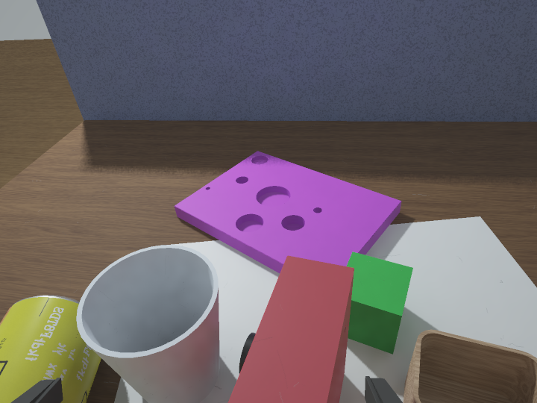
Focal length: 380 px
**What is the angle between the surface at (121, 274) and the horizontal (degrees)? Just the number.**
82

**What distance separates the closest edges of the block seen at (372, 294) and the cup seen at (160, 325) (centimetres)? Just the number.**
8.6

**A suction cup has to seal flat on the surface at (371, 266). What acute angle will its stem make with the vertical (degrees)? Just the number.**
0

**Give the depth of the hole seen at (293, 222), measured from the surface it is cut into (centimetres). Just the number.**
1.2

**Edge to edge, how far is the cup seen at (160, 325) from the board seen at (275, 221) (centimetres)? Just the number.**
9.0

